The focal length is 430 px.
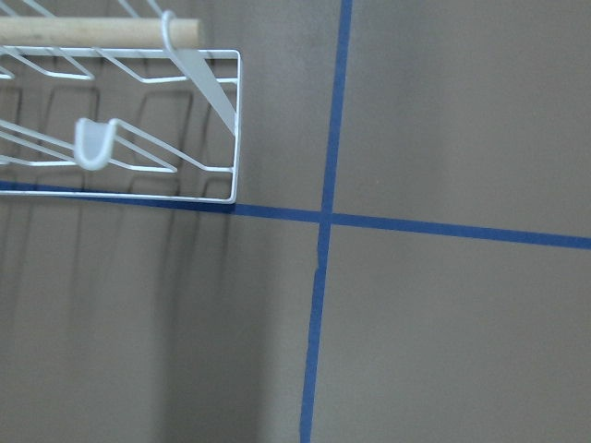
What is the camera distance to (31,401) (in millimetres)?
367

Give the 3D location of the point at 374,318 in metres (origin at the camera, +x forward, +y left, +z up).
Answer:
(0.361, -0.066, -0.083)

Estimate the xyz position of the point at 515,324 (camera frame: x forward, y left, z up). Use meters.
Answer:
(0.356, -0.183, -0.087)

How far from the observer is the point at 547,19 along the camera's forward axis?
37.3cm

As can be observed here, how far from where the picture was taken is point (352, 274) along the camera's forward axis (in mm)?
364

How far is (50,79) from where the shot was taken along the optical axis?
38.3 centimetres

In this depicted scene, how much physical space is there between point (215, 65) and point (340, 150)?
13.5cm

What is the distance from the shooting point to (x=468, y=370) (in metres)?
0.355

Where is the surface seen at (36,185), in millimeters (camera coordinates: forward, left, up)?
(379, 231, 31)

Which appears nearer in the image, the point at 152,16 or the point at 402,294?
the point at 402,294

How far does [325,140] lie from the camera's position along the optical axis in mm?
373

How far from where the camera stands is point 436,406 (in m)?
0.353

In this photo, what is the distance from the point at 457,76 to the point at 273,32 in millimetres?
166

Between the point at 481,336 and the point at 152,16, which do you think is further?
the point at 152,16

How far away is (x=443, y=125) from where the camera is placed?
0.370 meters

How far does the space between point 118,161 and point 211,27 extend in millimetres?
146

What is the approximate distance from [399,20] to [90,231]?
0.329 m

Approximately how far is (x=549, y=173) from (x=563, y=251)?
0.218 feet

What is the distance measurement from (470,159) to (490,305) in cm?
12.5

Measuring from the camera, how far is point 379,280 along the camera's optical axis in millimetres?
363
